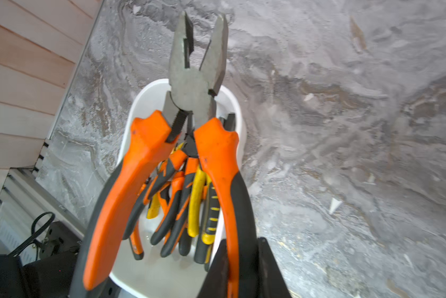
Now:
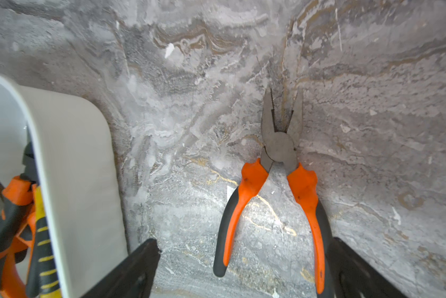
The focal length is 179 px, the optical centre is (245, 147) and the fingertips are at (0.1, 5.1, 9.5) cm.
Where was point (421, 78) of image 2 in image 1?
out of view
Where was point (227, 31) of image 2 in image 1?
[356, 97]
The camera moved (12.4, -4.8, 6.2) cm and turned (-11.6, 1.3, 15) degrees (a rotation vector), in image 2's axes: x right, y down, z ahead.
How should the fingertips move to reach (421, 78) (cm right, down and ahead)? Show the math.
Same point in image 1: out of view, so can't triangulate
Depth ≈ 11.4 cm
Right of the camera ≈ 11.3 cm
Down from the camera ≈ -4.1 cm
Offset = (right, down, depth) − fingertips = (11.3, -4.1, 11.4) − (0.1, 5.1, 9.5) = (11.2, -9.2, 1.9) cm
If I closed now, would that point be between the fingertips? no
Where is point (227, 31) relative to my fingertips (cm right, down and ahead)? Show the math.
Same point in image 1: (356, 97)
Lens distortion: small
Without the rotation = (356, 97) rotated by (11.6, -1.3, -15) degrees = (338, 26)
Disparity in x = 338 − 227 = 111 px
Pixels from centre = 338 − 245 = 93 px
Depth = (focal length × move right − pixels from centre × move ahead) / disparity = (179 × 12.4 − 93 × 6.2) / 111 = (2219.6 − 576.6) / 111 = 1643 / 111 = 14.8 cm
Right of the camera ≈ -1.5 cm
Down from the camera ≈ -9.0 cm
Offset = (right, down, depth) − fingertips = (-1.5, -9.0, 14.8) − (0.1, 5.1, 9.5) = (-1.6, -14.1, 5.3) cm
If I closed now, would that point be between the fingertips? no
